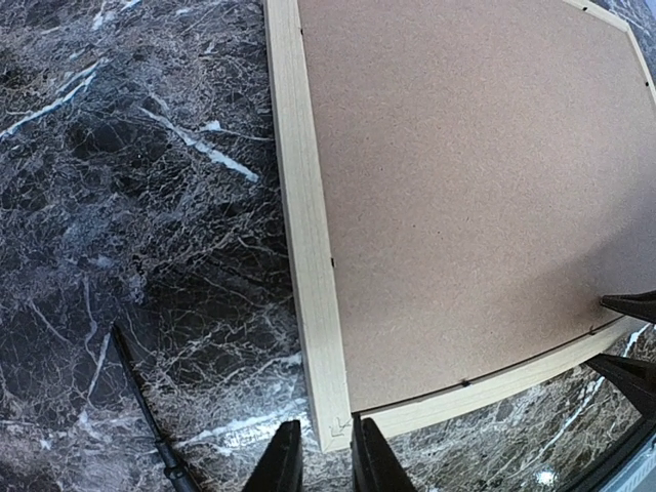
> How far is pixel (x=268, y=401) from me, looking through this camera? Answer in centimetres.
18.4 cm, roughly.
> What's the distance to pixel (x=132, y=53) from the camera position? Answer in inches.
Maybe 7.1 in.
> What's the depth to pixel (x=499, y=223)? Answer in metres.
It's roughly 0.194 m from the lens.
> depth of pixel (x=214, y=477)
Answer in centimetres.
Pixel (x=214, y=477) sits about 17.4 cm away.
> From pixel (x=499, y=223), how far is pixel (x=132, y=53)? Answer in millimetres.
I get 254 mm.
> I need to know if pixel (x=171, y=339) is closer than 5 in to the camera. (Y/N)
N
